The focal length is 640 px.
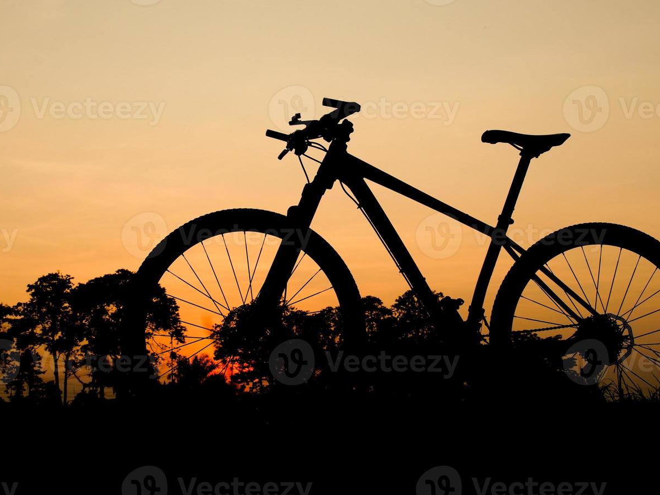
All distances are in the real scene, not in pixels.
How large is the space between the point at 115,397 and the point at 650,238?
13.2ft

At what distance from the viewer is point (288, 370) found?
3.93 meters

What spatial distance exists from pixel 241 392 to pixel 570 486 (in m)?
2.04

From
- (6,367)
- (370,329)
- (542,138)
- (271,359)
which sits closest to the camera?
(271,359)

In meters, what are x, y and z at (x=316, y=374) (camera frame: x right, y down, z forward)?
(-0.09, 0.84, 4.25)

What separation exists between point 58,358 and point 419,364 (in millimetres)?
33349

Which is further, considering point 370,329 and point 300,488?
point 370,329

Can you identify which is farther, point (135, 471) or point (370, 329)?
point (370, 329)

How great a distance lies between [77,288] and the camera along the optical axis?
115 feet

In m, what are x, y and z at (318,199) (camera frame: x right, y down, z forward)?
(-0.08, -0.32, 4.21)

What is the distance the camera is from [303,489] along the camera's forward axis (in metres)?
3.31

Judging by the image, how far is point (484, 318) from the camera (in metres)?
4.65

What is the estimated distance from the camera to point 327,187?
4281 millimetres

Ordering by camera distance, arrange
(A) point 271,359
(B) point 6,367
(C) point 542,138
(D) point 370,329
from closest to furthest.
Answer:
(A) point 271,359 → (C) point 542,138 → (D) point 370,329 → (B) point 6,367

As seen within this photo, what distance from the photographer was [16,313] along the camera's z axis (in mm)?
36254

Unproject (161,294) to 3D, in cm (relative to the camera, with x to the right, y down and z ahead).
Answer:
(-109, 31, 420)

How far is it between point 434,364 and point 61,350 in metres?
35.4

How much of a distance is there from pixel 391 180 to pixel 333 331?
4.56ft

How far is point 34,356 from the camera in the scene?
107ft

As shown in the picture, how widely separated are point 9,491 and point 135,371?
2.82 feet

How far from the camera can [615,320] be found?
4882 millimetres

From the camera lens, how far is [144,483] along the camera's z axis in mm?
3295
